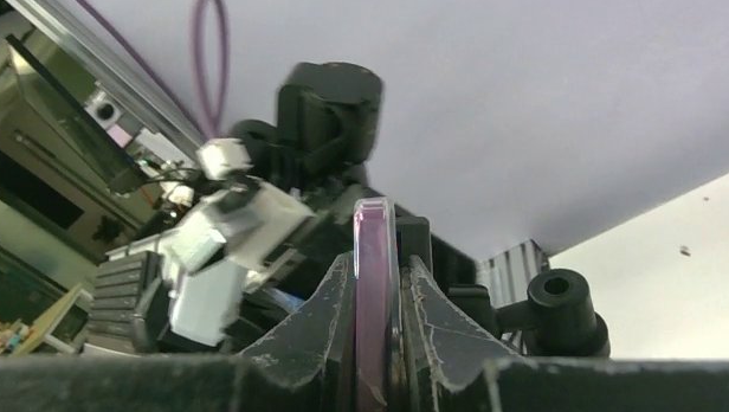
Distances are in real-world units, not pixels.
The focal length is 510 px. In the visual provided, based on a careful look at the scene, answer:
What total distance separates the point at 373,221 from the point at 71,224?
230.67 inches

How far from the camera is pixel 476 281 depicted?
32.2 centimetres

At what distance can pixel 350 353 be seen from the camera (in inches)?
3.73

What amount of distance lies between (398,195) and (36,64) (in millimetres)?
492

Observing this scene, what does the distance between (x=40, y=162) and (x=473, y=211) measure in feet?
17.390

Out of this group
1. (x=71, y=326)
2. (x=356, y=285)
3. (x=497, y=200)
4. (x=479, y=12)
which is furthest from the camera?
(x=71, y=326)

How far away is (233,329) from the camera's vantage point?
319 millimetres

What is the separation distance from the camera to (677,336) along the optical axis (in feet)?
1.774

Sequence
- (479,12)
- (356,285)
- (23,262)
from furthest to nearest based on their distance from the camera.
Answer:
(23,262)
(479,12)
(356,285)

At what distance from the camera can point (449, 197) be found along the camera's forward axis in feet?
2.590

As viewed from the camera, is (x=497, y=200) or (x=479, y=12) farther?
(x=497, y=200)

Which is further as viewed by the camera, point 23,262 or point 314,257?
point 23,262

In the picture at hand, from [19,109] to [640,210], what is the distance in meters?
5.422

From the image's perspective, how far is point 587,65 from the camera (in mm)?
635

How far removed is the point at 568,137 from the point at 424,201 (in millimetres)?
233

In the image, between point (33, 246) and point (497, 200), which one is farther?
point (33, 246)

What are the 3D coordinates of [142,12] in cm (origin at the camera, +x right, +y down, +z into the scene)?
(-28.7, -25.1, 67.4)

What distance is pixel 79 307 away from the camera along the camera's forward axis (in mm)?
4572

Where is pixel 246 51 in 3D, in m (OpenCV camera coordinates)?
(-0.155, -0.205, 0.686)

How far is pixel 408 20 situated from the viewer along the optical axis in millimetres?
633

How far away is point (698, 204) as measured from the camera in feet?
2.073

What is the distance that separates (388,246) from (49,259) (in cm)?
598.2

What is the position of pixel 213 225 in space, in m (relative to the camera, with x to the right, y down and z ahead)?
(-0.078, 0.010, 0.269)
